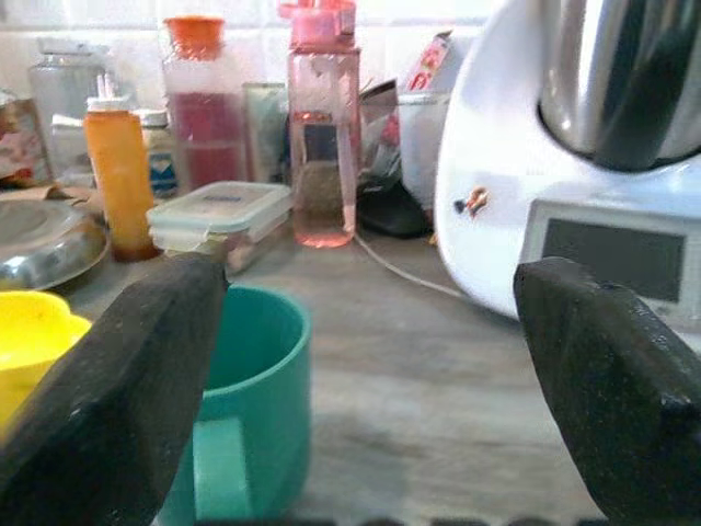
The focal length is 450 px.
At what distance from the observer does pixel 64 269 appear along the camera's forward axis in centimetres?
39.1

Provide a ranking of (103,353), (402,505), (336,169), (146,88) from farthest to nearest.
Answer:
1. (146,88)
2. (336,169)
3. (402,505)
4. (103,353)

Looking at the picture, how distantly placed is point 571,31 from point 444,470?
0.34 m

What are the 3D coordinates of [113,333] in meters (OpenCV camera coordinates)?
(-0.034, 0.011, 0.064)

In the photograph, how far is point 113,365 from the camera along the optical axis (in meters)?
0.06

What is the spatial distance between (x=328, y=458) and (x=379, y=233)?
340mm

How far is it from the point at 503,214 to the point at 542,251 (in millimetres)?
45

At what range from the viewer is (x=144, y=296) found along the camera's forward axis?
7.4cm

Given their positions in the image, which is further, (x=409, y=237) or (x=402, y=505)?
(x=409, y=237)

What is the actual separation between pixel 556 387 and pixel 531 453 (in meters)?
0.19

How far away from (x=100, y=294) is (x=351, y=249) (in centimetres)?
25.6

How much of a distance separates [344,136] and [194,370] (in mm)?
429

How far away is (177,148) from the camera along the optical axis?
56.3cm

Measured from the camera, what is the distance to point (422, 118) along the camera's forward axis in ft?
1.75

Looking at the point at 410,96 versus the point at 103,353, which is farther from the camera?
the point at 410,96

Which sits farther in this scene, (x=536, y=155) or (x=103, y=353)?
(x=536, y=155)

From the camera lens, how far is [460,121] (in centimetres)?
40.7

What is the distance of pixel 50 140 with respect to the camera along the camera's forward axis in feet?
2.39

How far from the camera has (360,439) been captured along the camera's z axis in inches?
9.85

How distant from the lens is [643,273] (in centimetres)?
31.0

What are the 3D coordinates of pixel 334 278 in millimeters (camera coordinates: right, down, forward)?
(-13, 21, 442)

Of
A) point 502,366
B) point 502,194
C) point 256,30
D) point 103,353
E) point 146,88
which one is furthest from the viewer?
point 146,88

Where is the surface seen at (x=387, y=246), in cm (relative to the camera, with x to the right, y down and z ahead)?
(4.6, -1.4, 51.5)
